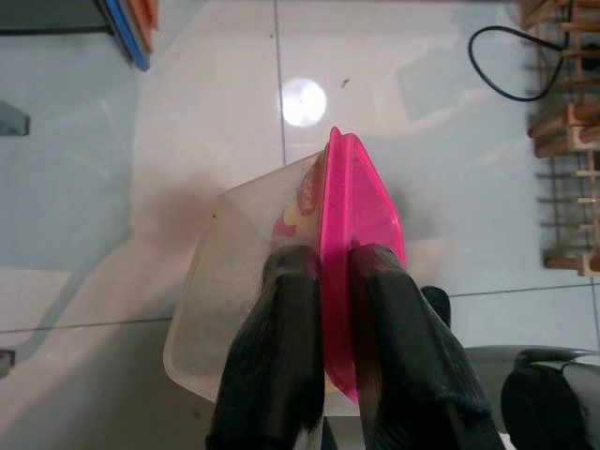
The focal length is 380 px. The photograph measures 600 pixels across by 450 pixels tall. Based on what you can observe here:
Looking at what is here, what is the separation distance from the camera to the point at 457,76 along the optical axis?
2.274ft

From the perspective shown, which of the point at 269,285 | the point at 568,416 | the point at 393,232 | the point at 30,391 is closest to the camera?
the point at 269,285

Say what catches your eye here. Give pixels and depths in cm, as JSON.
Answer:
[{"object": "pink lid", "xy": [336, 244], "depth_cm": 9.5}]

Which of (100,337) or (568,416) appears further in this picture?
(100,337)

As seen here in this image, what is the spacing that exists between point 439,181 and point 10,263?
2.354ft

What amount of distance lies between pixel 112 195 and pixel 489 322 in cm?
67.6

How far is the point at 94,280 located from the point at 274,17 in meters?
0.536

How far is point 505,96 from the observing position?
702 millimetres

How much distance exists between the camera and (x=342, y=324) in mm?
85

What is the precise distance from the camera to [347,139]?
0.122 meters

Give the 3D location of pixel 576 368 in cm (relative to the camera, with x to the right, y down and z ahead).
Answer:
(23.5, 12.5, 32.7)

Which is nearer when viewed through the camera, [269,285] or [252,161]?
[269,285]

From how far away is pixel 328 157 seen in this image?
118mm

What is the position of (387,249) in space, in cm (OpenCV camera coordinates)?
(2.0, 0.6, 9.1)

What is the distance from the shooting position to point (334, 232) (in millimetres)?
97

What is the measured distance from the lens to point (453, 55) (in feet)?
2.279

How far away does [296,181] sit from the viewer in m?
0.143

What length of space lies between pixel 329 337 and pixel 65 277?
0.651 meters
